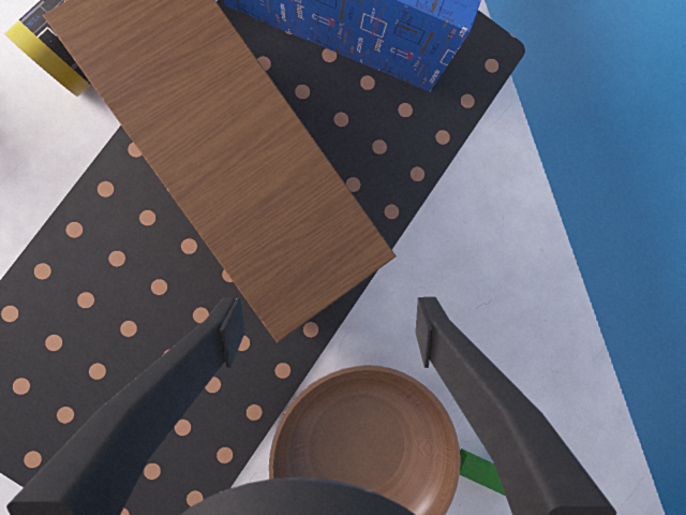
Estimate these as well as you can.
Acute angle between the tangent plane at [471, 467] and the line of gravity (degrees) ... 90
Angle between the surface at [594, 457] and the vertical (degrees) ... 90
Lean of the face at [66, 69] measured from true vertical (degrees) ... 30
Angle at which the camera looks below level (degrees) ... 84
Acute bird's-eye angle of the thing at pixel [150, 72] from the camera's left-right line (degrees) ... 54
